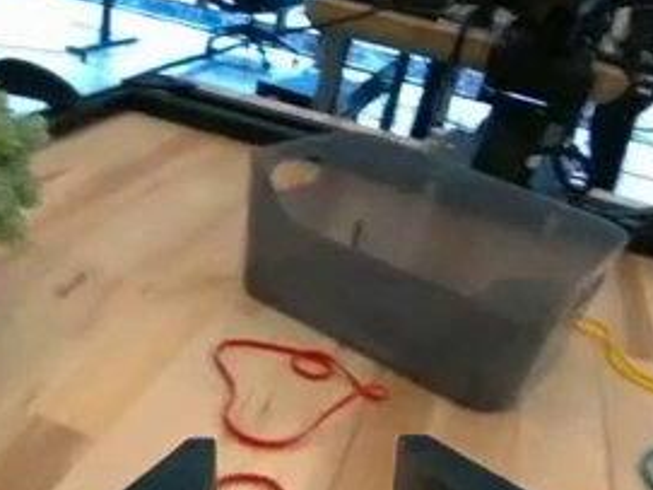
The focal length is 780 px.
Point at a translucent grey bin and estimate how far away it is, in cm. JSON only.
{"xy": [471, 305], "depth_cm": 38.8}
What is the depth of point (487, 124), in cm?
68.4
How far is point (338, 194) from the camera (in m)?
0.551
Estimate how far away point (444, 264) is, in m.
0.520
